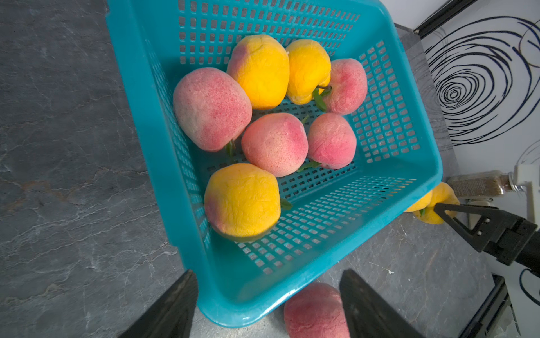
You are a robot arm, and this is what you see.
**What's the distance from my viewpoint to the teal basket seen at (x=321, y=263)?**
The teal basket seen at (x=321, y=263) sits about 15.3 cm away.

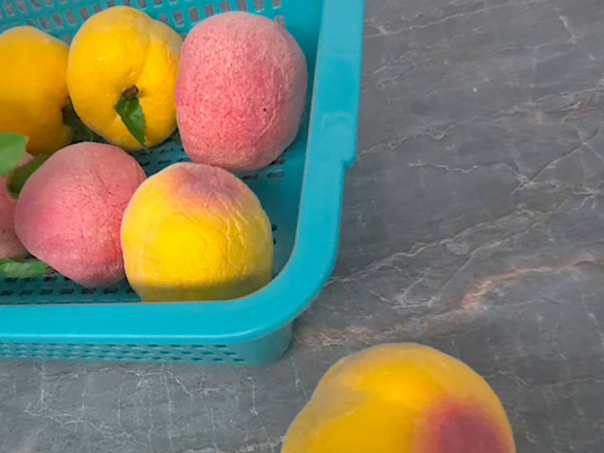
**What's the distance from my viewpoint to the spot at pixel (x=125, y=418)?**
The spot at pixel (x=125, y=418) sits about 26.5 cm away.

